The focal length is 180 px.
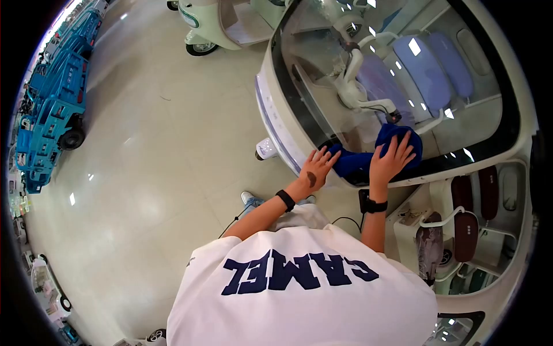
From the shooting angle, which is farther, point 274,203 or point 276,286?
point 274,203

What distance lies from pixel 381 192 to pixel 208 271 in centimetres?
44.6

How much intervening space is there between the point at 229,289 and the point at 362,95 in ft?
2.821

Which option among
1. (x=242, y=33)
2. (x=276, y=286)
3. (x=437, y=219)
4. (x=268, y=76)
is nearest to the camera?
(x=276, y=286)

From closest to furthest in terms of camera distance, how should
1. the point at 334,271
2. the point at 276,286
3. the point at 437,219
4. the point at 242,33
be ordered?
1. the point at 276,286
2. the point at 334,271
3. the point at 437,219
4. the point at 242,33

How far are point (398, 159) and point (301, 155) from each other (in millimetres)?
443

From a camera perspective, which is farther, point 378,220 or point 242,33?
point 242,33

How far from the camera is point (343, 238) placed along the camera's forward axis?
0.368m

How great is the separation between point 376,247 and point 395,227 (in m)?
1.241

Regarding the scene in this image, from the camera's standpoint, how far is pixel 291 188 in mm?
495

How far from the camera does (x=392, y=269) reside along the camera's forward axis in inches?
9.31

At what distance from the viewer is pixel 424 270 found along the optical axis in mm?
996

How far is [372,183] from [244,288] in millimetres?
393

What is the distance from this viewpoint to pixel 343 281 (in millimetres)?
215

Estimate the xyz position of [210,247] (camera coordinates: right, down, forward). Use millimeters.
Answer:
(-154, 173, 381)

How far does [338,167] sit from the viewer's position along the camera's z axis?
1.814 feet

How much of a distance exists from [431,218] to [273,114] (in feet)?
4.931

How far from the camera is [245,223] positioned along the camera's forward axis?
1.480ft

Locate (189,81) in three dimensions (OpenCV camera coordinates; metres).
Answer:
(-0.885, -0.969, 1.482)

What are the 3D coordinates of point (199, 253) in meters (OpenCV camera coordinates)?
(-0.182, 0.189, 0.372)

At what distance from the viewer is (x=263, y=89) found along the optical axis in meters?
0.755

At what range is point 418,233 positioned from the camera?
1.038 m
